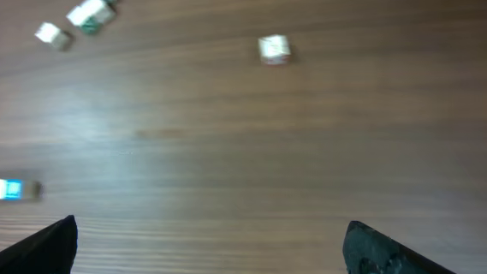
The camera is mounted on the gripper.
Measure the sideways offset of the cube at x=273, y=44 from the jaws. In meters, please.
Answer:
0.09 meters right.
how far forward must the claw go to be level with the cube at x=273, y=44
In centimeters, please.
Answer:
34 centimeters.
